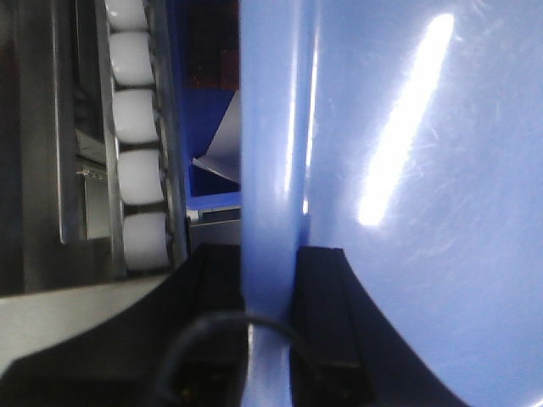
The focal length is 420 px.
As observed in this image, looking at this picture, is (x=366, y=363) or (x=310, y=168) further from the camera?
(x=310, y=168)

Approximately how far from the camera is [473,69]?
0.144m

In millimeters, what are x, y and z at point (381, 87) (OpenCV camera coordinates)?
(39, -32, 137)

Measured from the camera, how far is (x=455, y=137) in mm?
148

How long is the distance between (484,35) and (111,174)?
0.189 m

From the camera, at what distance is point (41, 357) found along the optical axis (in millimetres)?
61

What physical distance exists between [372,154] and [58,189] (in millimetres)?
191

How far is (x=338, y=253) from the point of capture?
0.345ft

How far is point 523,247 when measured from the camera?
0.538 ft

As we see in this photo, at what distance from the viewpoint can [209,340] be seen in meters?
0.072

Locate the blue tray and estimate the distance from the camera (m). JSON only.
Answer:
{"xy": [425, 170], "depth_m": 0.149}

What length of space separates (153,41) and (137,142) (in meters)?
0.060

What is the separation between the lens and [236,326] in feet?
0.256

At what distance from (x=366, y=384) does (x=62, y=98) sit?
0.260m

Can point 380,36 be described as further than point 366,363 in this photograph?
Yes

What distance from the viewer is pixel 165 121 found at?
0.243 m

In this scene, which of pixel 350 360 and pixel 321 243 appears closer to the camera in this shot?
pixel 350 360

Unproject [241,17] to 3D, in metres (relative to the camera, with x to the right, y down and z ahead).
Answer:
(-0.004, -0.034, 0.085)
